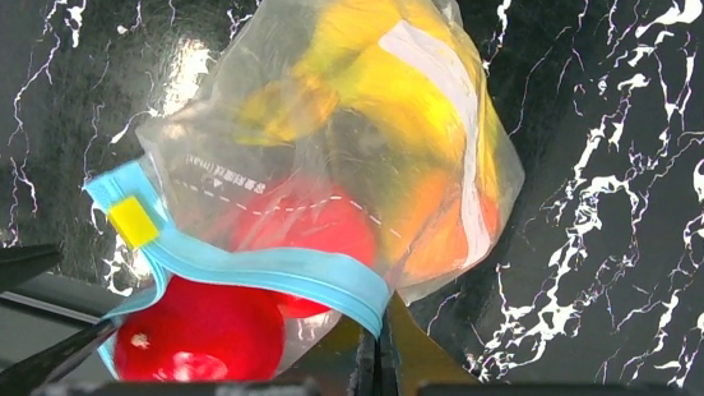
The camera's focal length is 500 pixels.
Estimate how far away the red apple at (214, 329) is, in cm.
21.5
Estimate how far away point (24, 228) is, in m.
0.378
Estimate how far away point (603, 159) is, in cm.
38.0
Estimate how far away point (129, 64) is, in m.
0.348
